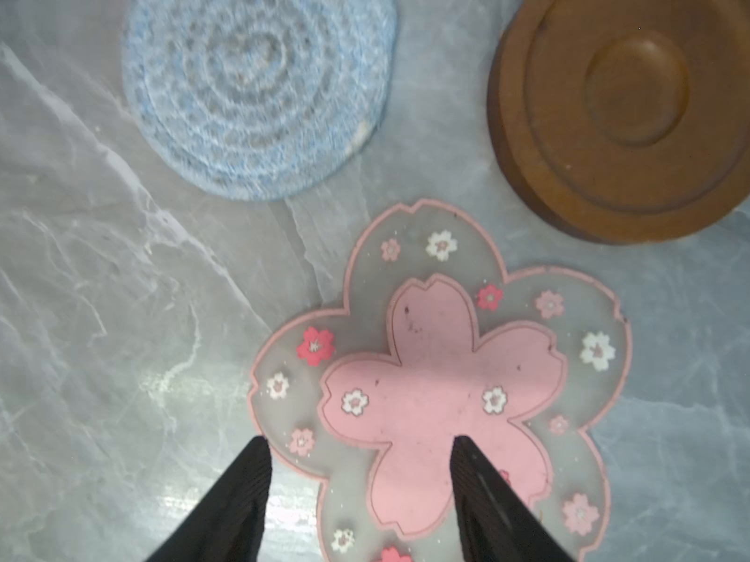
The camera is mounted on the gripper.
- To centre the dark wooden disc in the photo, should the dark wooden disc be slid left or right, as seen from the camera?
= left
- Would pushing the dark wooden disc toward the gripper mean moving it leftward in the camera's view?
= yes
